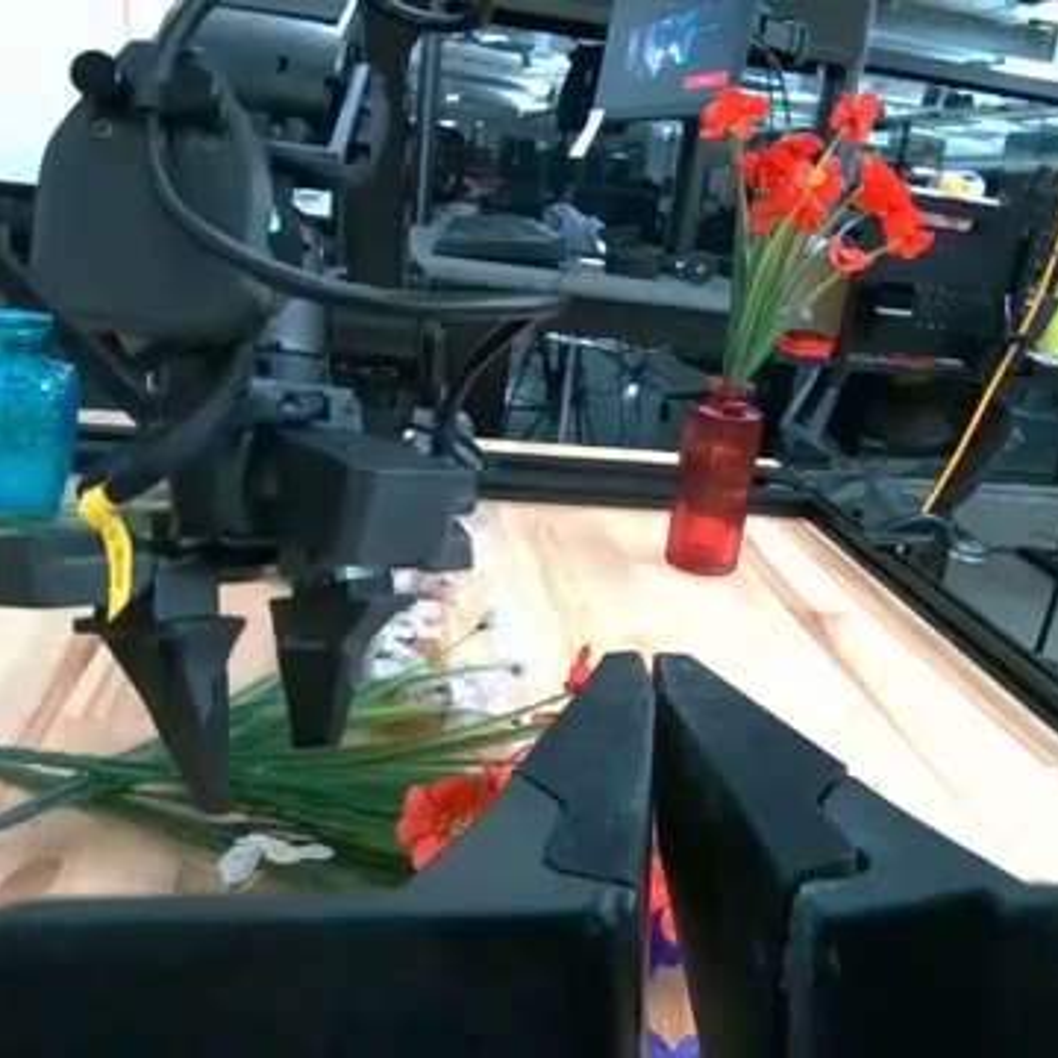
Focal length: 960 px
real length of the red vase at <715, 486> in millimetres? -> 133 mm
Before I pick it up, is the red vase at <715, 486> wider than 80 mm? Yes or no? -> no
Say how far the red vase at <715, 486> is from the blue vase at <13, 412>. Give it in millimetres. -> 441 mm
